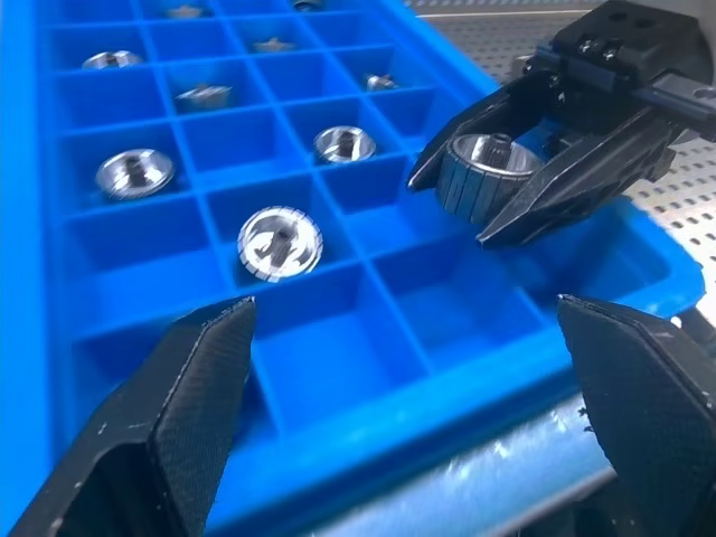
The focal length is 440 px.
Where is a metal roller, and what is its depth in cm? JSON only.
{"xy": [486, 168], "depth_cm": 16.2}
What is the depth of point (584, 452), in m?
0.185
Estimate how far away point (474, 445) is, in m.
0.178
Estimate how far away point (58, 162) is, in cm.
18.8
